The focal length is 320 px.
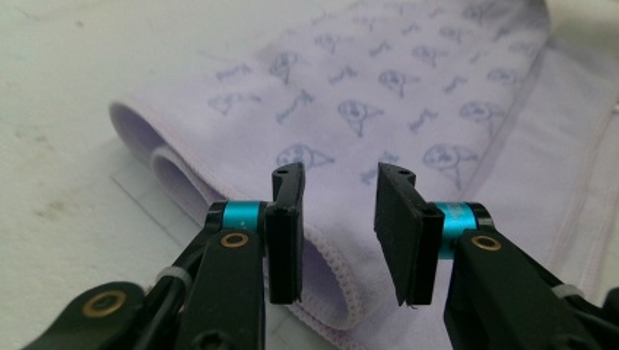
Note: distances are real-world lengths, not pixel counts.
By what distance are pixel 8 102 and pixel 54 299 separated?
147mm

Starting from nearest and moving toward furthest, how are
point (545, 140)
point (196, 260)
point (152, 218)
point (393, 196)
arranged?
point (196, 260) < point (393, 196) < point (152, 218) < point (545, 140)

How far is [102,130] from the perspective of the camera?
19.0 centimetres

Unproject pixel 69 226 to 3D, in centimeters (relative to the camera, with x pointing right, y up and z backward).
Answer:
(-11.3, -2.4, -14.8)

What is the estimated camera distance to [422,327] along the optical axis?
114 millimetres

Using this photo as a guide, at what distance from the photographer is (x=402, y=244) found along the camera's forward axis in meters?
0.083

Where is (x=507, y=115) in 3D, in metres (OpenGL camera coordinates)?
(0.147, 0.044, -0.235)

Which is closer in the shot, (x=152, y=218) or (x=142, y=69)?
(x=152, y=218)

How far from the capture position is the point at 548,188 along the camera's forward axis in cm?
19.2

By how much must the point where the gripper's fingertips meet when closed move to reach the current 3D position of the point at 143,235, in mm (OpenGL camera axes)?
(-88, -21, -35)

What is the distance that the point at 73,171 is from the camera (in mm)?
168

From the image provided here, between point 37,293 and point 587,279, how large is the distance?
9.82 inches

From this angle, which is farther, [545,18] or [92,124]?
[545,18]

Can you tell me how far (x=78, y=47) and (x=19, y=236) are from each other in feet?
0.562

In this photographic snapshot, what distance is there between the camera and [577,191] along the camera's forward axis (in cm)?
19.3

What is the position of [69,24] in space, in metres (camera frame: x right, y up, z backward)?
(-0.204, 0.129, -0.267)

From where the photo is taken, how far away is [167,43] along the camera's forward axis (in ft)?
0.851

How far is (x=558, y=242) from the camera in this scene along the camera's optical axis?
0.549 ft

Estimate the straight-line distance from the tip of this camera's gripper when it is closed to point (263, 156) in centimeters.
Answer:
7.3

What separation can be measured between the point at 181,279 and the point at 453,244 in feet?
0.206

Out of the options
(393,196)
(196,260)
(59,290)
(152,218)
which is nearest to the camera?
(196,260)

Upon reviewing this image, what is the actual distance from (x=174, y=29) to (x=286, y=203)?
26.3 centimetres

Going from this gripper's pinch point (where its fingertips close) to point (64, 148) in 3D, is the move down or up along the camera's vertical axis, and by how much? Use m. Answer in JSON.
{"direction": "up", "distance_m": 0.023}

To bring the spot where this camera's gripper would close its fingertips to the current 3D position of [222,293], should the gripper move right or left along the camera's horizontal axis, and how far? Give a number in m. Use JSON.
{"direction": "left", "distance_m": 0.025}

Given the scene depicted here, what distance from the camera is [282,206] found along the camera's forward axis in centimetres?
7.7

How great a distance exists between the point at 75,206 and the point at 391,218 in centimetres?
15.3

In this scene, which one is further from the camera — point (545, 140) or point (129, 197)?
point (545, 140)
